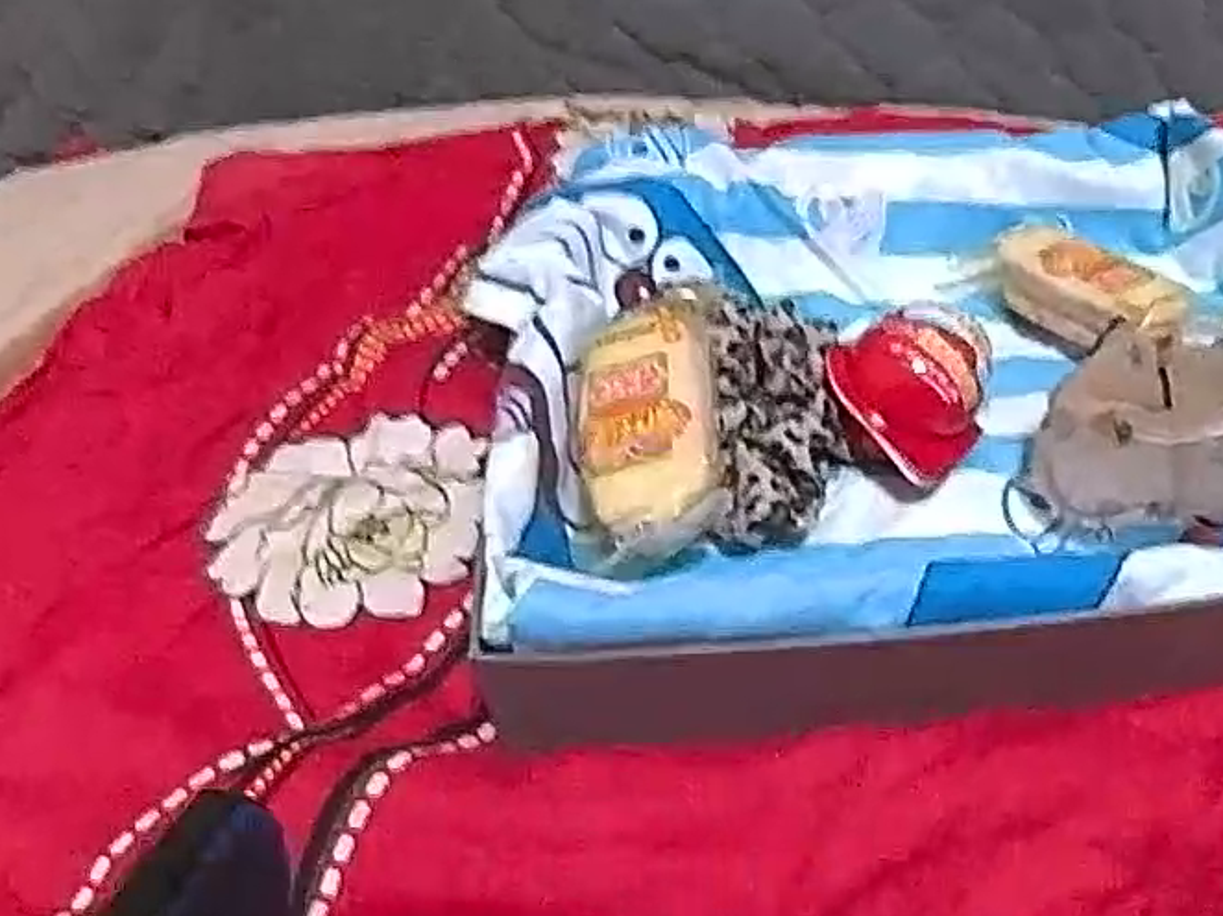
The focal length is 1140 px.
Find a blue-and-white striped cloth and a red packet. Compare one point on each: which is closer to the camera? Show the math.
Blue-and-white striped cloth: at (941, 564), depth ≈ 27.2 cm
Red packet: at (913, 388), depth ≈ 33.8 cm
Depths: 27.2 < 33.8
Closer to the camera: blue-and-white striped cloth
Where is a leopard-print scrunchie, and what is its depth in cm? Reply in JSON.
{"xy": [769, 416], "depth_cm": 35.3}
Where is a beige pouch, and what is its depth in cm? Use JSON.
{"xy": [1172, 425], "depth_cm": 32.4}
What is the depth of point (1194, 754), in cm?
27.2
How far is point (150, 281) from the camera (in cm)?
45.9
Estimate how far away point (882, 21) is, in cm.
64.1
